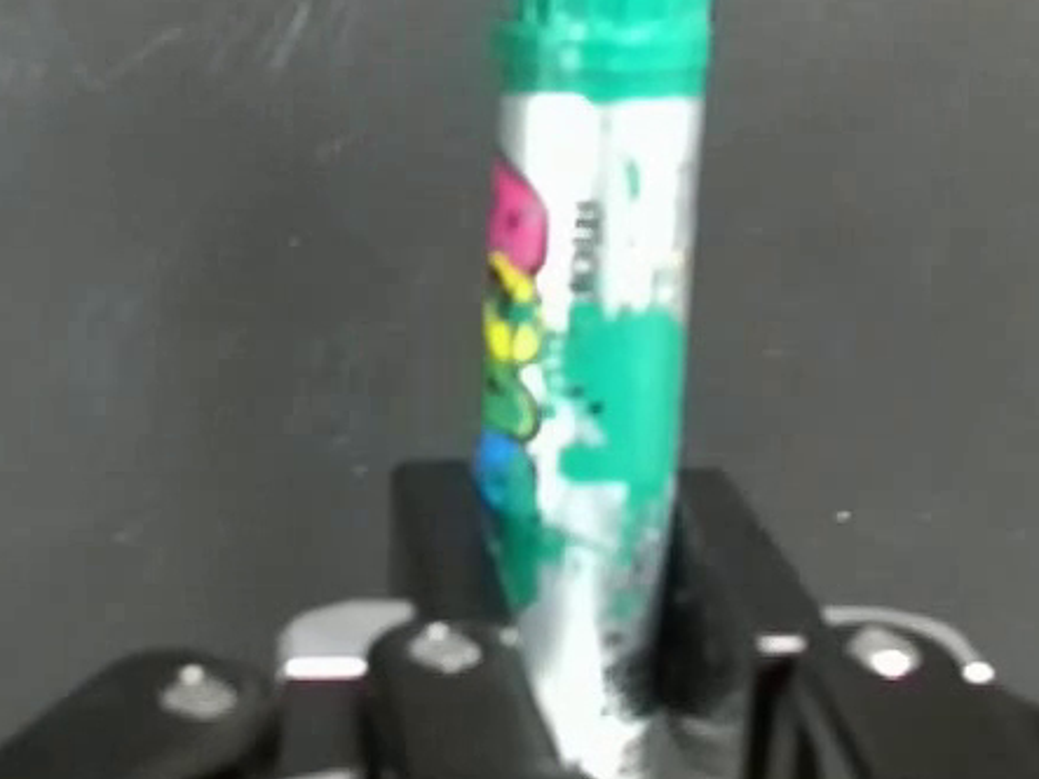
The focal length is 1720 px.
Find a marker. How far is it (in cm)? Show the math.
Pixel: (603, 41)
Opposite edges: (491, 217), (693, 232)
Span in pixels = sqrt((693 - 491)^2 + (232 - 217)^2) = 203 px
Actual span: about 1.7 cm
Distance from the camera = focal length * actual span / span in pixels = 1720 * 1.7 / 203 = 14.4 cm
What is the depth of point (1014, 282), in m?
0.21
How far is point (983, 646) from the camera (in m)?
0.23
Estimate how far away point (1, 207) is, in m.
0.21
